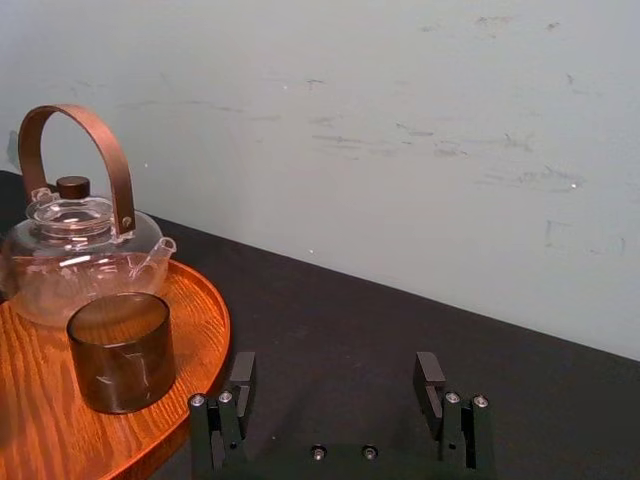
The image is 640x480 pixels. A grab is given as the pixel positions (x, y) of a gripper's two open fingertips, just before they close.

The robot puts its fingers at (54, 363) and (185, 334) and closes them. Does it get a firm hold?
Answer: Yes

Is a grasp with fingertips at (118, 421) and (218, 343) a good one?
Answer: No

